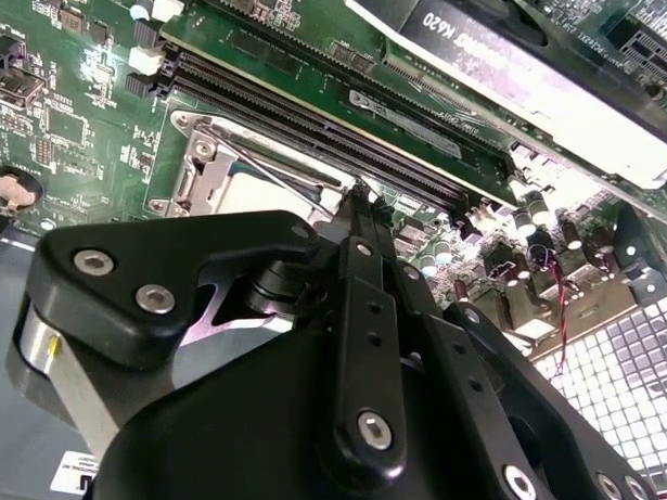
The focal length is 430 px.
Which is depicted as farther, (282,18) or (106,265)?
(282,18)

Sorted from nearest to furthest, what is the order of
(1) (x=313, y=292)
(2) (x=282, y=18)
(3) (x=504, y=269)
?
(1) (x=313, y=292) → (2) (x=282, y=18) → (3) (x=504, y=269)

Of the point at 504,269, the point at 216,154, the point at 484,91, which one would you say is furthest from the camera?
the point at 504,269

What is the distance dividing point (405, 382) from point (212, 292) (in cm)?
4.6

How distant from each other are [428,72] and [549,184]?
0.423ft

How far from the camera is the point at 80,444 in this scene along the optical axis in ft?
0.646

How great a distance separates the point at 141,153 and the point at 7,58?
5.7 centimetres

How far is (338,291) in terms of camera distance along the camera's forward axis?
9.7cm

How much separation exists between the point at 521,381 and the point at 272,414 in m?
0.063

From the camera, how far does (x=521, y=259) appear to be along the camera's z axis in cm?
22.1

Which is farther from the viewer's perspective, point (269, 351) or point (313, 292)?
point (313, 292)

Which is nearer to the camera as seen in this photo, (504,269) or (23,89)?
(23,89)

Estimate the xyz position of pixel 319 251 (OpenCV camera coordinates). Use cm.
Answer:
(-0.4, 0.0, 11.9)

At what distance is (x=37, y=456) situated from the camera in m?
0.187

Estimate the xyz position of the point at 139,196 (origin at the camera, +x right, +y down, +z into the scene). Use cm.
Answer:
(-9.7, -2.6, 21.2)

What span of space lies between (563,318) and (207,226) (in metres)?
0.180

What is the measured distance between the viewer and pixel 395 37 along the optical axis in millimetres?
82

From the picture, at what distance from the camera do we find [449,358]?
86 millimetres

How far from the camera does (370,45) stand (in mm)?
150

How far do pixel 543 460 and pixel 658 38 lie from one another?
0.437ft

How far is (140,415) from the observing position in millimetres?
58

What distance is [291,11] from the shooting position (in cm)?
14.4

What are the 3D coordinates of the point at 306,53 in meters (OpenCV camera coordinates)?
(-0.010, -0.069, 0.150)
